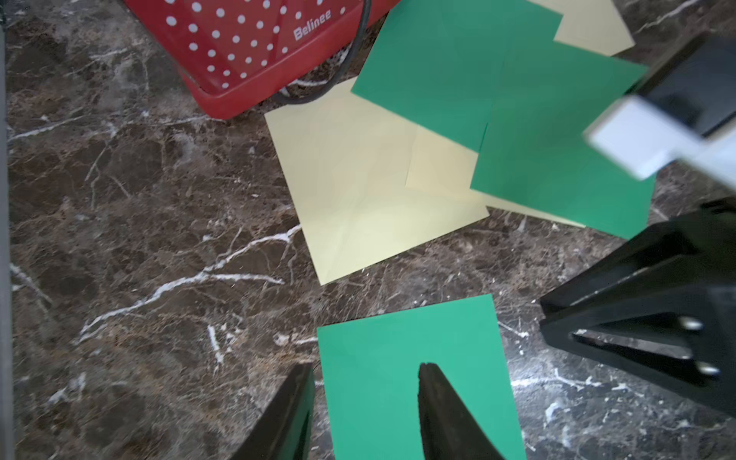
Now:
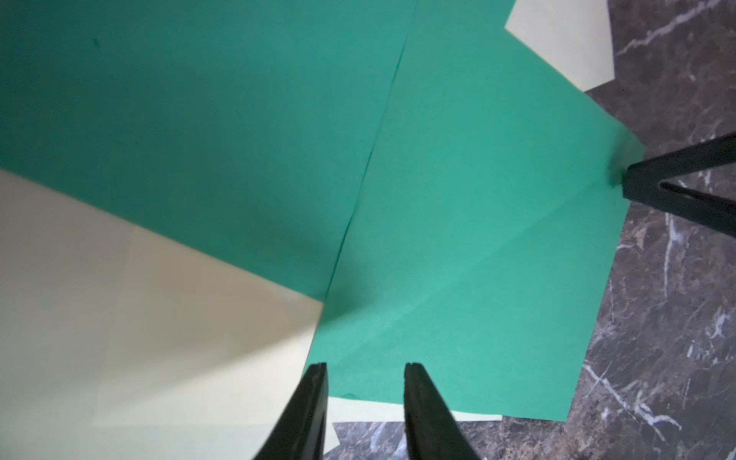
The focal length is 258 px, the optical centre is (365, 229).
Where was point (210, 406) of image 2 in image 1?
[438, 187]
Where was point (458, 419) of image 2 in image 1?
[555, 220]
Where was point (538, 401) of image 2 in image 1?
[613, 223]
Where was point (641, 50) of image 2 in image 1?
[654, 27]
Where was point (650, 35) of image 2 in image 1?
[660, 18]
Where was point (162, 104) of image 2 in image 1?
[425, 89]
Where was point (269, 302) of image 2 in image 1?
[458, 151]
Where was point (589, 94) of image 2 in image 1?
[615, 57]
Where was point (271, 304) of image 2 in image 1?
[459, 152]
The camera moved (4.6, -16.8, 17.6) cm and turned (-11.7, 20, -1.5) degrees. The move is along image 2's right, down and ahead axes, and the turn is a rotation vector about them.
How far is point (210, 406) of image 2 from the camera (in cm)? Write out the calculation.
Match in image 1: (438, 187)
Lens distortion: small, but non-square pixels can throw off triangulation
Depth by eye ~ 10.4 cm
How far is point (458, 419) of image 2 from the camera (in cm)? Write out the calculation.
Match in image 1: (555, 220)
Lens distortion: small, but non-square pixels can throw off triangulation
Depth by eye ~ 14.6 cm
